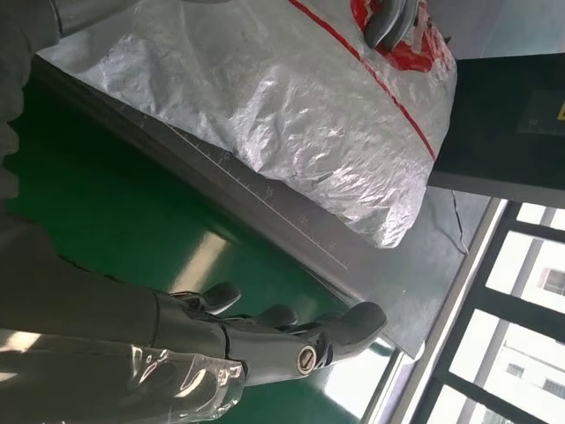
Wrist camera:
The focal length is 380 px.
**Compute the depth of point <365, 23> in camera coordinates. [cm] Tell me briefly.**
Depth: 23 cm.

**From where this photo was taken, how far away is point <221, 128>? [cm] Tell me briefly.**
It's about 20 cm away.

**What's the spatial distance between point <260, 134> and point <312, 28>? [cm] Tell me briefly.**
Estimated: 6 cm.

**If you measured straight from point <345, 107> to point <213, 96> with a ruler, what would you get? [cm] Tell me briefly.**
About 8 cm, straight-line.

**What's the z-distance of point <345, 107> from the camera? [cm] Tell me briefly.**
Roughly 22 cm.

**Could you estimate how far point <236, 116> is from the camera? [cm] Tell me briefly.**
Its depth is about 20 cm.

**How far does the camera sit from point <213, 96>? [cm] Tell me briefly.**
19 cm or so.

